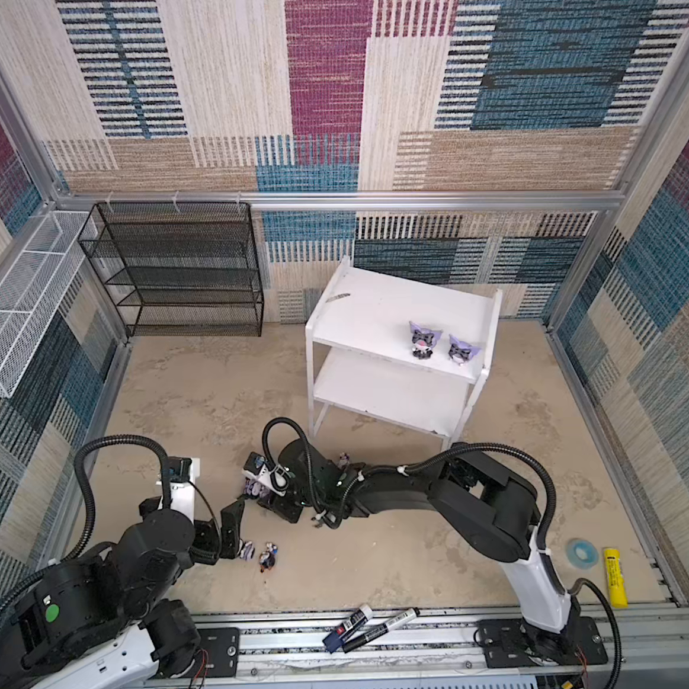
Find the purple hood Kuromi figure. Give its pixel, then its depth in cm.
(459, 352), 68.0 cm
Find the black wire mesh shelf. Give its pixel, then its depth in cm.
(172, 276), 114.0 cm
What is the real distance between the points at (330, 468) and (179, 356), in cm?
60.5
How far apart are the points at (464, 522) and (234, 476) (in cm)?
55.8
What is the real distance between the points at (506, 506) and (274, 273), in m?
0.812
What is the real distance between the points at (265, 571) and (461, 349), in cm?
53.3
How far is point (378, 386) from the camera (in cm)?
89.6
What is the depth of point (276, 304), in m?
1.224
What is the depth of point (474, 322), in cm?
76.5
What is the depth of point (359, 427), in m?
1.034
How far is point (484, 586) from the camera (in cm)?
81.7
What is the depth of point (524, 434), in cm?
102.0
